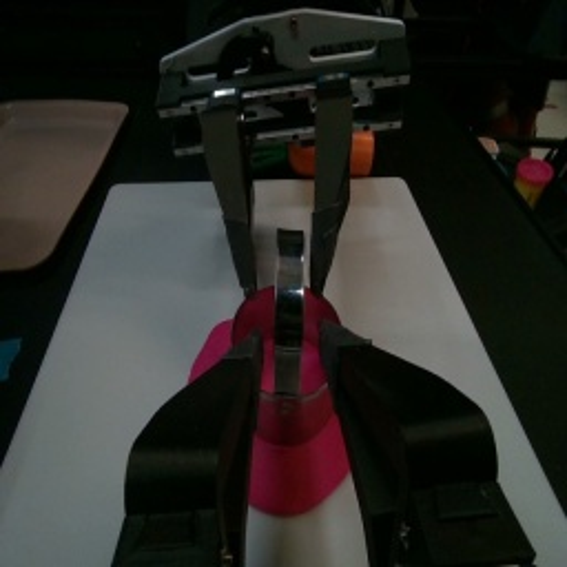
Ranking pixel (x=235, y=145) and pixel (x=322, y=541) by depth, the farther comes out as pixel (x=235, y=145).
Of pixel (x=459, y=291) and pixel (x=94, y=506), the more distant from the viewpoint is pixel (x=459, y=291).
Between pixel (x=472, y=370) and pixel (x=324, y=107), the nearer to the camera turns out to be pixel (x=324, y=107).
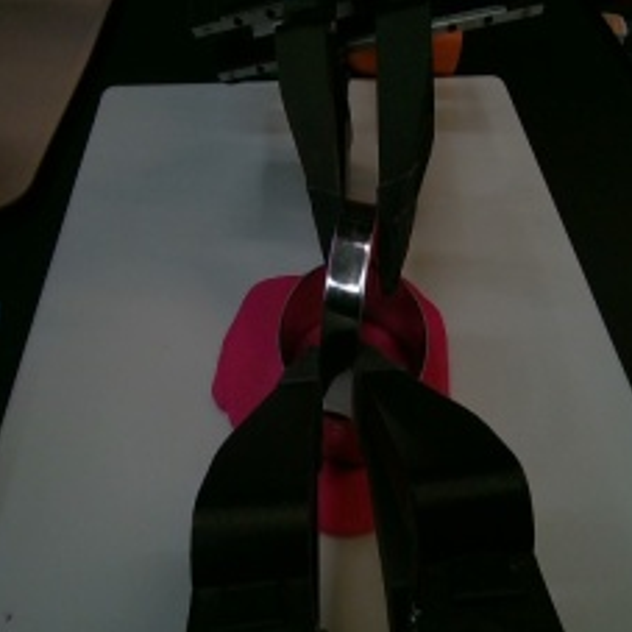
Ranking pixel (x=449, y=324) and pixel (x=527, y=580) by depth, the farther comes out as pixel (x=449, y=324).
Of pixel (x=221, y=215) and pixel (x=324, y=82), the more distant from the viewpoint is pixel (x=221, y=215).
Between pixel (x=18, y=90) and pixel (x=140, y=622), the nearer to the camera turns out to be pixel (x=140, y=622).
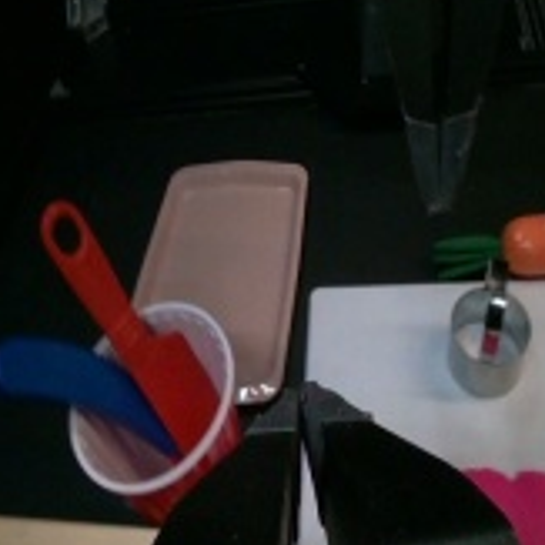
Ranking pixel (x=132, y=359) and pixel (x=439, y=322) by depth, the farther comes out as pixel (x=439, y=322).
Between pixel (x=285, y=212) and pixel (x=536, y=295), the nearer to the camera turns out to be pixel (x=536, y=295).
